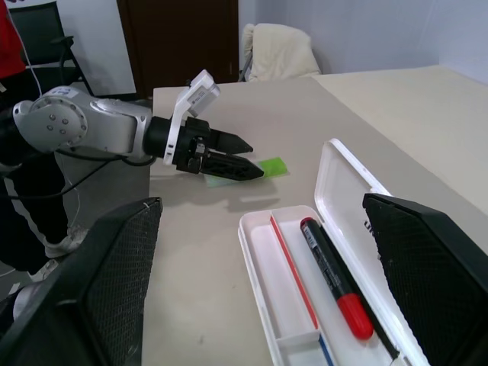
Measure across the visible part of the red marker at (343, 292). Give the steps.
True span ~ 12.4 cm
Opposite edges: (307, 218), (367, 339)
Apparent span = sqrt((367 - 307)**2 + (339 - 218)**2) = 135 px
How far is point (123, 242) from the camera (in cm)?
7.0
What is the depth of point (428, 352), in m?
0.068
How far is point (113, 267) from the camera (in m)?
0.064
